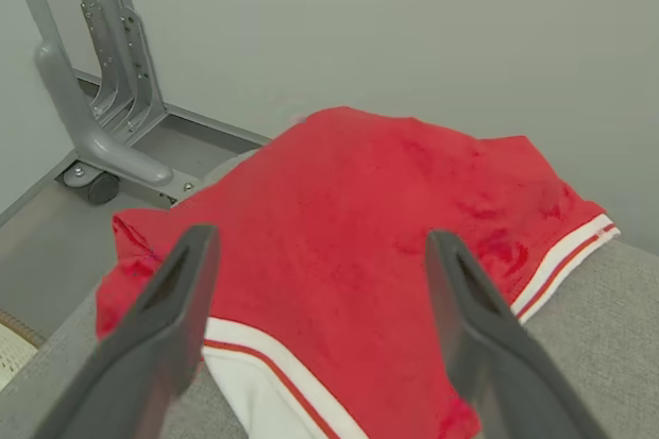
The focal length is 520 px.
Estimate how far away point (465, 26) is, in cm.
51.7
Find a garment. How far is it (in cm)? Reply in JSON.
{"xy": [322, 359], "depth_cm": 19.5}
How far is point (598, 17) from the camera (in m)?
0.464
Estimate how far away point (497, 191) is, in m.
0.250
